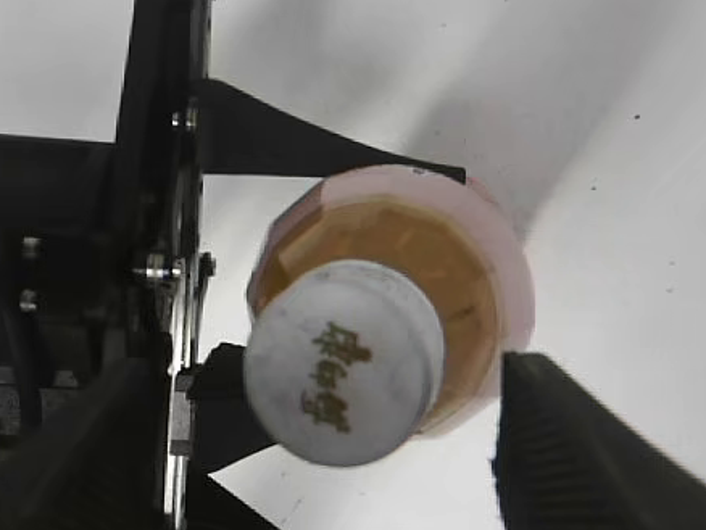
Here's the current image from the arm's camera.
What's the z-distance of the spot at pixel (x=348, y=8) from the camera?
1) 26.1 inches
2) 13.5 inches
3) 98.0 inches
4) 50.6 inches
2) 13.5 inches
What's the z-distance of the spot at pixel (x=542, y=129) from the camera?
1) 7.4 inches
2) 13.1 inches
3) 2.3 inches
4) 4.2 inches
2) 13.1 inches
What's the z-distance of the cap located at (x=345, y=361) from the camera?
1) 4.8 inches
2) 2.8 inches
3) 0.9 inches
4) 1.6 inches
1) 4.8 inches
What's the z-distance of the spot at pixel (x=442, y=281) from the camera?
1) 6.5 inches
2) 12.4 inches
1) 6.5 inches
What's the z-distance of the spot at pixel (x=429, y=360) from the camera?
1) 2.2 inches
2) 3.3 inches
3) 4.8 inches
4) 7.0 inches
3) 4.8 inches
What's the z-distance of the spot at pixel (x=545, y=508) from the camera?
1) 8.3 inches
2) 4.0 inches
2) 4.0 inches
